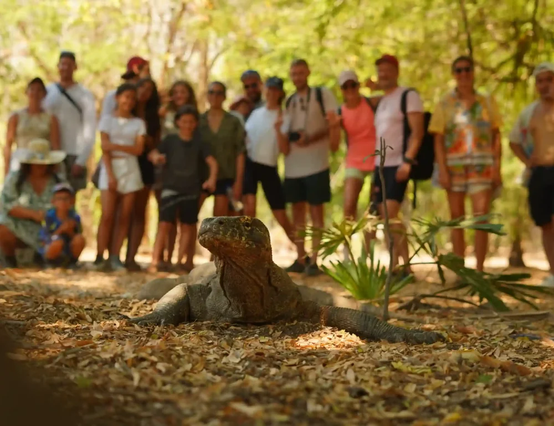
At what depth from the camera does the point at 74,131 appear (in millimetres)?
8203

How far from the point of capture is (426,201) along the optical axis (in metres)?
20.0

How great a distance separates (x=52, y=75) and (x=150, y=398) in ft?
43.7

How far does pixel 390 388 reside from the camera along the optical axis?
280cm

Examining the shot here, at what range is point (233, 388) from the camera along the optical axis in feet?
8.79

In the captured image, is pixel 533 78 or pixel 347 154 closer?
pixel 347 154

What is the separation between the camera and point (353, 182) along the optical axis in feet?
24.4

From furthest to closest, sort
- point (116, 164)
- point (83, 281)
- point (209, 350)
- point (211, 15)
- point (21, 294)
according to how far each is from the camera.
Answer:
point (211, 15), point (116, 164), point (83, 281), point (21, 294), point (209, 350)

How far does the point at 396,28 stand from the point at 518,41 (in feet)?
9.19

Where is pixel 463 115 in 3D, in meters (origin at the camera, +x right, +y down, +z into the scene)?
(1.98, -1.04, 6.96)

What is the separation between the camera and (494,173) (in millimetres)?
6938

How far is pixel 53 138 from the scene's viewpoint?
8.03 m

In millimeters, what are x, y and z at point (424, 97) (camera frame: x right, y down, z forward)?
(2709, -2127, 12094)

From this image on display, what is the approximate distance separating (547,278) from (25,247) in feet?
19.7

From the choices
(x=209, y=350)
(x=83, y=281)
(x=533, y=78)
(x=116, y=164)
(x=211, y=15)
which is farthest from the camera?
(x=211, y=15)

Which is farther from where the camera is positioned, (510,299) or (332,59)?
(332,59)

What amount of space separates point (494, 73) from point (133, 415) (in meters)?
9.34

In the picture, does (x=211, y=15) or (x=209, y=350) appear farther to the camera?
(x=211, y=15)

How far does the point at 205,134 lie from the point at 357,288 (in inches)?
116

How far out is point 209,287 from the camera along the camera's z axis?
14.7ft

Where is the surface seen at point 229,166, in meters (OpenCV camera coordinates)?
(-0.56, -0.54, 7.73)

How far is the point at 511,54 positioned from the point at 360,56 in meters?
2.60

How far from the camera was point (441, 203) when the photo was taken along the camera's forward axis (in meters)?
20.0
